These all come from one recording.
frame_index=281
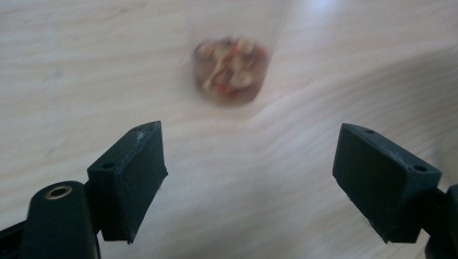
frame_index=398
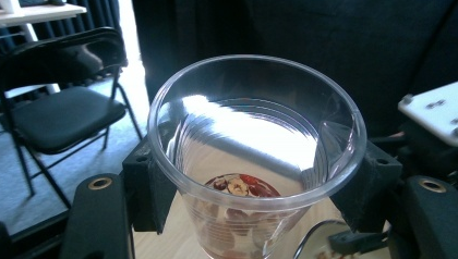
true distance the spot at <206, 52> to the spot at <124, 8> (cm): 115.8
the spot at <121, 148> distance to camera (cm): 144.5
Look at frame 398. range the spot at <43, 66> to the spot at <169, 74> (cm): 75.7
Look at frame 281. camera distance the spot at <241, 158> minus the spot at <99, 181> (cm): 7.9
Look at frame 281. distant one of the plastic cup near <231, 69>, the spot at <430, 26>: spot at <430, 26>
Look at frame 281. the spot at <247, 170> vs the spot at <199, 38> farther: spot at <199, 38>
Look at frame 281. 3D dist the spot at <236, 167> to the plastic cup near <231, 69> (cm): 6.5
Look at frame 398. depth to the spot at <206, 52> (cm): 140.5
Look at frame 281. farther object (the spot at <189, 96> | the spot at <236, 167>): spot at <189, 96>
